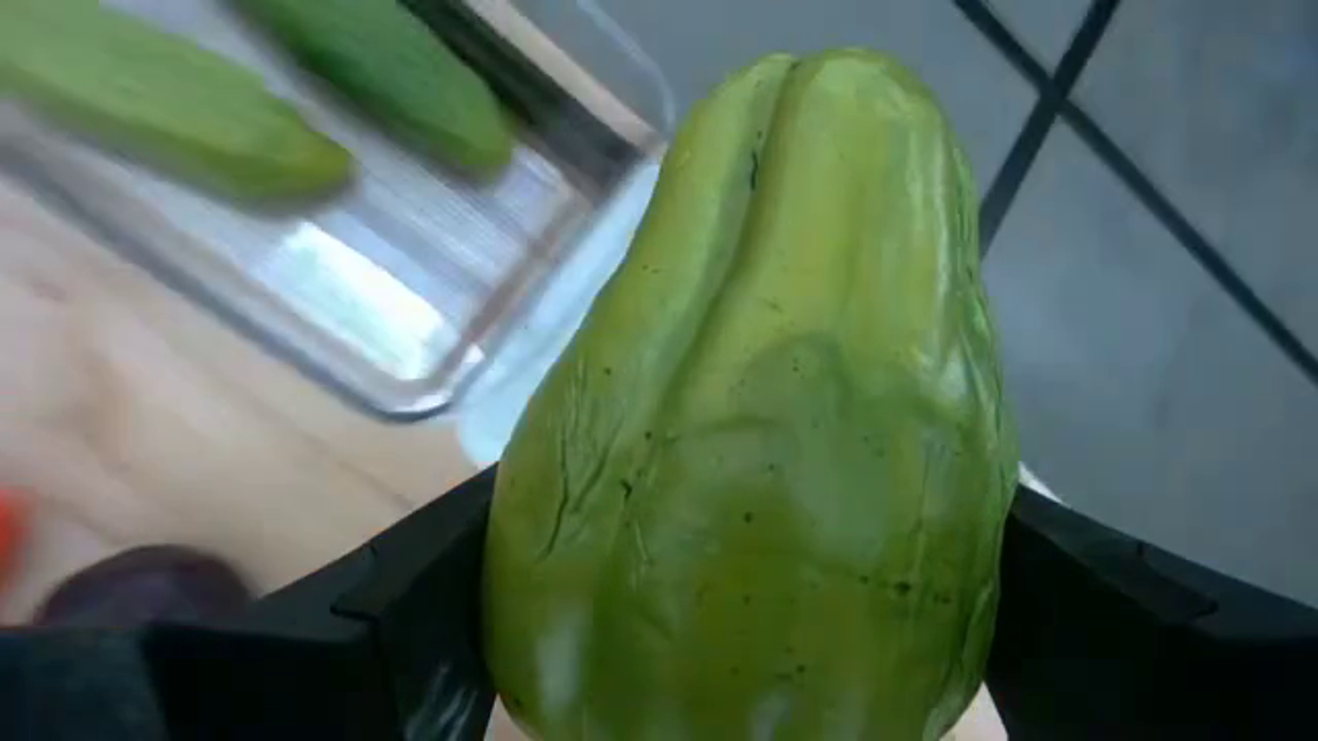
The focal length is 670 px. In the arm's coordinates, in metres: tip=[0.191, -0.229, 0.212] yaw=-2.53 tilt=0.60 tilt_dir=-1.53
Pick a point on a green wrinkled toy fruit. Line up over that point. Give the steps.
Green wrinkled toy fruit: at (752, 412)
Spot straight below the gripper: (731, 488)
Error right in the image ~ -0.016 m (as if seen from straight overhead; perspective puts the point's pixel right of the landing spot)
Error up in the image ~ 0.010 m
Image right, in the arm's axes = (cos(yaw), sin(yaw)) = (cos(-2.53), sin(-2.53)) = (-0.819, -0.574)
Image up, in the arm's axes = (-sin(yaw), cos(yaw)) = (0.574, -0.819)
Move = error right * image right + error up * image up = -0.016 * (-0.819, -0.574) + 0.010 * (0.574, -0.819) = (0.019, 0.001) m
Target = tip + move = (0.191, -0.229) + (0.019, 0.001) = (0.210, -0.228) m
Distance to move = sqrt(0.019**2 + 0.001**2) = 0.019 m
Lined up to begin with (within 0.02 m)? 0.019 < 0.02, so yes
